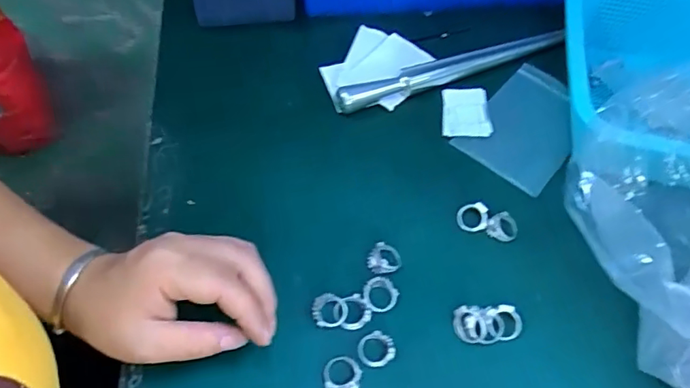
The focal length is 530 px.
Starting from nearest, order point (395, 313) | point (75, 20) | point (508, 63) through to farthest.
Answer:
point (395, 313)
point (508, 63)
point (75, 20)

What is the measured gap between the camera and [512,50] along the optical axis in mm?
477

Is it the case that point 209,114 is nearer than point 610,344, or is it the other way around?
point 610,344

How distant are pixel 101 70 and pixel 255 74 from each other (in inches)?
54.41

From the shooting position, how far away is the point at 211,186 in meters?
0.411

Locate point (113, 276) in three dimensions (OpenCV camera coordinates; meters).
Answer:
(-0.128, 0.046, 0.297)

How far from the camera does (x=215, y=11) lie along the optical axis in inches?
18.85

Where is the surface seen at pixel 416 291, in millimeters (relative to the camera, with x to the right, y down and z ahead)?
(48, 66, 362)

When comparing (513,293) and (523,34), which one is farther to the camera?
(523,34)

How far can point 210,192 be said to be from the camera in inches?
15.98

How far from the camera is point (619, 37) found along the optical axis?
0.450 meters

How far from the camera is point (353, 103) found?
438 mm

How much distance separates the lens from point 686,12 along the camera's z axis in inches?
17.53

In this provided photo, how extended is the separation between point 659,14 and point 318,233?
33.7 cm

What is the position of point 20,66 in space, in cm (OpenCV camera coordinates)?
(-81.5, -32.0, 134.1)

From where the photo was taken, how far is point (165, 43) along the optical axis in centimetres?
47.2

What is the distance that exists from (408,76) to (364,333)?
0.719 ft

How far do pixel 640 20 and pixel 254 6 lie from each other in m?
0.330

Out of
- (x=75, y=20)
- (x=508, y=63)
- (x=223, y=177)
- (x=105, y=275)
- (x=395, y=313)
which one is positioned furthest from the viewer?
(x=75, y=20)

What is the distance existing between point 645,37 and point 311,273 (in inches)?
13.50

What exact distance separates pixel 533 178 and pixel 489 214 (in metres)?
0.054

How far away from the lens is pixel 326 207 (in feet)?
1.316

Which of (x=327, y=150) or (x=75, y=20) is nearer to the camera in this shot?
(x=327, y=150)
